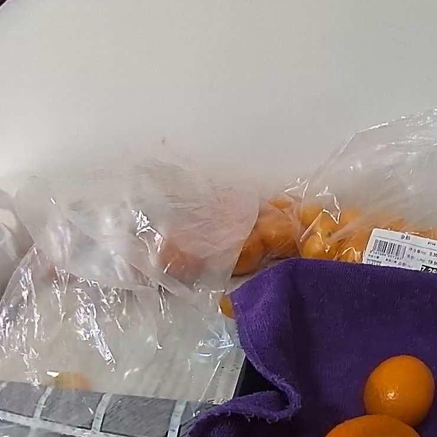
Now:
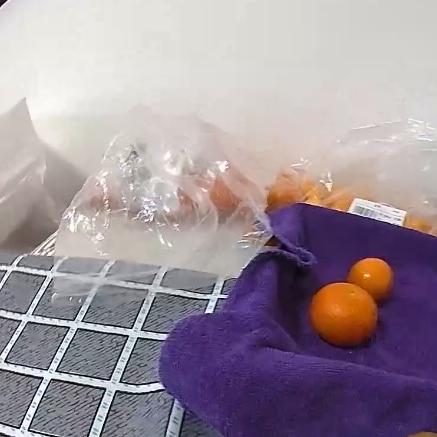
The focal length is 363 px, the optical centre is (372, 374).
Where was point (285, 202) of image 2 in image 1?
[279, 247]
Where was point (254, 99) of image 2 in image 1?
[229, 111]
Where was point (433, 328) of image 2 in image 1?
out of view
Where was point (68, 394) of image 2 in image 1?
out of view
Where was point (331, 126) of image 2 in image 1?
[334, 130]
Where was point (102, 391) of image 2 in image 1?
out of view
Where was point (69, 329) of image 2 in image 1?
out of view
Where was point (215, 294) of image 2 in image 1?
out of view
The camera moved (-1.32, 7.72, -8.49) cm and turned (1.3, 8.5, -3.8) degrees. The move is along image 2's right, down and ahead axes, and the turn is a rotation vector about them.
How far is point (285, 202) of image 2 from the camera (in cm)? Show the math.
In image 1: (279, 247)
Lens distortion: too large to triangulate
Depth by eye ≈ 34.2 cm
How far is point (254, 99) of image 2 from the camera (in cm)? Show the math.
In image 1: (229, 111)
Lens distortion: too large to triangulate
Depth by eye ≈ 32.4 cm
